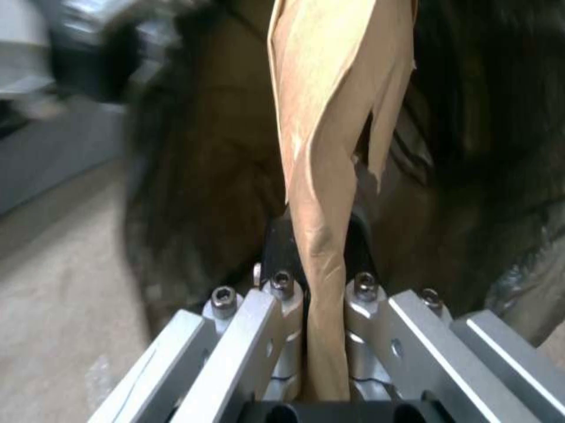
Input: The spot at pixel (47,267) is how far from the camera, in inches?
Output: The spot at pixel (47,267) sits 26.4 in from the camera.
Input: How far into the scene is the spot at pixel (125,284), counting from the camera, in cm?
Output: The spot at pixel (125,284) appears at a camera distance of 61.1 cm.
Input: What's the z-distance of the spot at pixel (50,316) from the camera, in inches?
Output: The z-distance from the camera to the spot at pixel (50,316) is 24.4 in.
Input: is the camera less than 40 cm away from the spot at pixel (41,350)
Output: Nope.
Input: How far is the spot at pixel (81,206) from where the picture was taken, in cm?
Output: Measured from the camera, the spot at pixel (81,206) is 72.8 cm away.
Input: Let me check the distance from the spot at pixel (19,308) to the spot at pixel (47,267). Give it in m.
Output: A straight line from the spot at pixel (19,308) to the spot at pixel (47,267) would be 0.082 m long.
